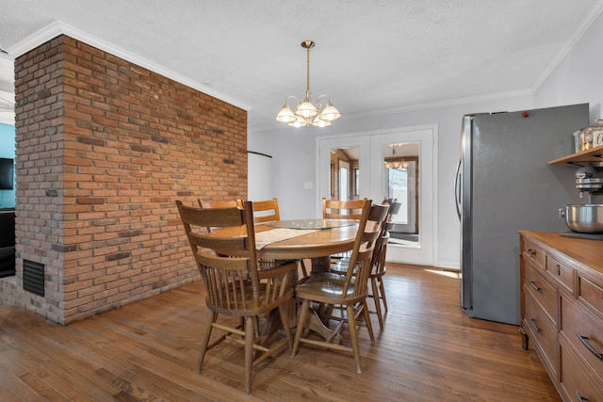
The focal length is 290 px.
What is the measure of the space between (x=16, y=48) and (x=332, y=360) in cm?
367

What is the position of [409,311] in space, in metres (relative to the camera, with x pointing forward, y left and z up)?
(2.57, -0.95, -0.97)

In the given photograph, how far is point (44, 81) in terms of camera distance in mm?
2459

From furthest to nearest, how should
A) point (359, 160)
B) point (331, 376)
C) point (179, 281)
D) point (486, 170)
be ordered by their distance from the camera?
1. point (359, 160)
2. point (179, 281)
3. point (486, 170)
4. point (331, 376)

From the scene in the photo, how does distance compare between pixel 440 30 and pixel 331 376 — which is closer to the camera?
pixel 331 376

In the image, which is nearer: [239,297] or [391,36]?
[239,297]

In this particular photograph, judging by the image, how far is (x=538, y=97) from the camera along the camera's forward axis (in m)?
3.41

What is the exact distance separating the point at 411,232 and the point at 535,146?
233 cm

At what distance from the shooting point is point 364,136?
4.58 metres

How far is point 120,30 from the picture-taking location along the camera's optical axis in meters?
2.39

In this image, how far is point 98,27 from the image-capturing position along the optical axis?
2.34 meters

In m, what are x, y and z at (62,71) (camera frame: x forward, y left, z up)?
(2.34, 1.92, 1.04)

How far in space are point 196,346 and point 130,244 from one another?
1.38 m

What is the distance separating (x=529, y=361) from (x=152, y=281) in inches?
126

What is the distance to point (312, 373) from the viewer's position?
1689 mm

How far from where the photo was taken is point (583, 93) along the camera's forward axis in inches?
90.7

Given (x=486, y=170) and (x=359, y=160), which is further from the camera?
(x=359, y=160)

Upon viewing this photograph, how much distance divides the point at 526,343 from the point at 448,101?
312 centimetres

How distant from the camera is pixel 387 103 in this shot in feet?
13.5

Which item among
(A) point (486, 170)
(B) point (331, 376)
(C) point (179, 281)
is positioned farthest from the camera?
(C) point (179, 281)

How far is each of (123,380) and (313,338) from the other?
1.18 m

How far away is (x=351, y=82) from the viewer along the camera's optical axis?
11.2 feet

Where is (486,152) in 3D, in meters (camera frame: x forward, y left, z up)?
(2.32, -1.47, 0.39)
